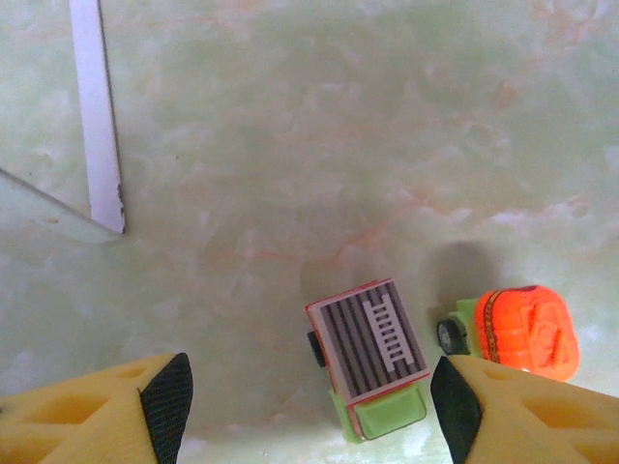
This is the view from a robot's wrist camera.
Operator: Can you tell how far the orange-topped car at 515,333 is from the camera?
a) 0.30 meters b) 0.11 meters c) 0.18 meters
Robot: b
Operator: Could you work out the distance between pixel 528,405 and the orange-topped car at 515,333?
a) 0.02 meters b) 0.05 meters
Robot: b
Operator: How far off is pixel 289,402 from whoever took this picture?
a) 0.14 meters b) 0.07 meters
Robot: a
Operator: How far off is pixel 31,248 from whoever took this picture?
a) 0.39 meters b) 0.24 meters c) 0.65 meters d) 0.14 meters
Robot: d
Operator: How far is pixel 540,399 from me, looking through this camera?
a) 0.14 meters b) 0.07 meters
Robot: b
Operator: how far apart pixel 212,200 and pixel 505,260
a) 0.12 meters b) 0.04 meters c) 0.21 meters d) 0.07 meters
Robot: a
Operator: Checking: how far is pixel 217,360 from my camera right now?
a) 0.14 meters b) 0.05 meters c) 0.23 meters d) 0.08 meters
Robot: a
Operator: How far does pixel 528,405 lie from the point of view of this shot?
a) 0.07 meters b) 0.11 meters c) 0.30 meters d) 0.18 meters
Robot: a
